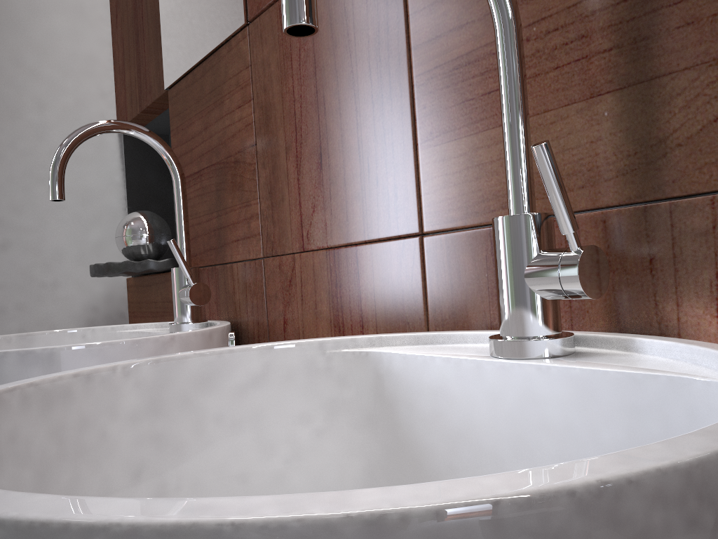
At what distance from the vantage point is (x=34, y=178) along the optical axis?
49.1 inches

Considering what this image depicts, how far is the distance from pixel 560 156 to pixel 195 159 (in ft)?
2.28

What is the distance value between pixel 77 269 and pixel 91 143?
27 cm

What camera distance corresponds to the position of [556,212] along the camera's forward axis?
0.38 m

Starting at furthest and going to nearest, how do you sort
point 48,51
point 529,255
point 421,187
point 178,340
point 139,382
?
point 48,51 > point 178,340 > point 421,187 > point 139,382 > point 529,255

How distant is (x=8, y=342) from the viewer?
96cm

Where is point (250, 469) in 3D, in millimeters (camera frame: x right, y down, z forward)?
(-88, 163, 505)

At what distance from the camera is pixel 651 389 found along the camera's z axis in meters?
0.33

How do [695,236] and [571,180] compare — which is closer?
[695,236]

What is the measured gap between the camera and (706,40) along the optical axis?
37cm

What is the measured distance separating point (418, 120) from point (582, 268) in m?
0.26

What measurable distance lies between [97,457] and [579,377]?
0.32 meters

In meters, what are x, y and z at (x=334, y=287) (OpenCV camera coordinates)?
(-0.03, 0.02, 0.70)

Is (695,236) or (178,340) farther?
(178,340)

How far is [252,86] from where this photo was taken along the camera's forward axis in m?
0.84

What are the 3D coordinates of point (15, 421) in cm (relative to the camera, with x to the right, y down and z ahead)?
(-20, 9, 36)

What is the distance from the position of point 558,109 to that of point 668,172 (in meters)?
0.10

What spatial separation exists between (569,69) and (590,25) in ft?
0.10

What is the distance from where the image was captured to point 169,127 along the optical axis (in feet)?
4.45

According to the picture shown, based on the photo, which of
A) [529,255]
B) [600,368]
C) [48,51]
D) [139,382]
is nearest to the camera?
[600,368]

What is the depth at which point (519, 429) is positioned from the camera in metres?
0.40

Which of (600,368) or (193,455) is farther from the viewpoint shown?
(193,455)

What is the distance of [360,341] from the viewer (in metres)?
0.53
